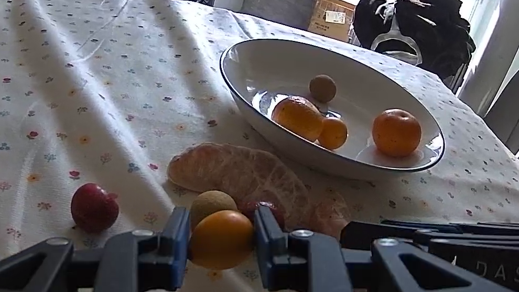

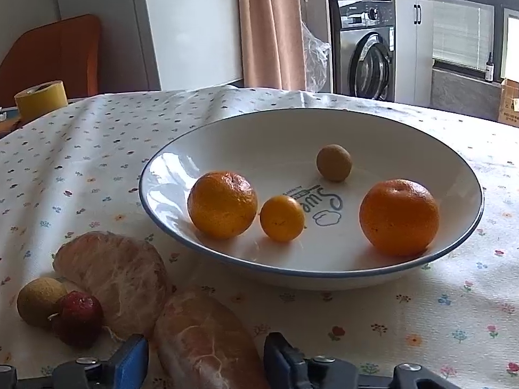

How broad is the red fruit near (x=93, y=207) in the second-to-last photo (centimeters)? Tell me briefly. roughly 2.5 centimetres
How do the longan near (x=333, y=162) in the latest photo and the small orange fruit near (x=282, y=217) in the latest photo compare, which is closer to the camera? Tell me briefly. I'd say the small orange fruit.
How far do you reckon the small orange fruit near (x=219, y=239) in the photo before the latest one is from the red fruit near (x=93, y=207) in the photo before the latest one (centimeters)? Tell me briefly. I get 8.5 centimetres.
